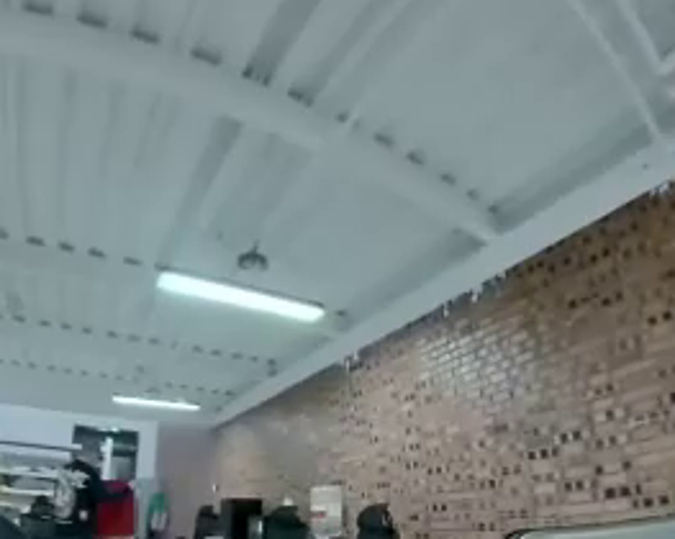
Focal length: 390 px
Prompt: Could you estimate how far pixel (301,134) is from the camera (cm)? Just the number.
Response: 188.3

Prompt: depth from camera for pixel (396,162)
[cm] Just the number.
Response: 223.0

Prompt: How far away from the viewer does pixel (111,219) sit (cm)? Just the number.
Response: 244.9

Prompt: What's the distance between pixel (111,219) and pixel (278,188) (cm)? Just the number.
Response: 116.1

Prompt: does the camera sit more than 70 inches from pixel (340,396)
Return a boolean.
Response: true

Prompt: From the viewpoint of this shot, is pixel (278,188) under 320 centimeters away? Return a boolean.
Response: true

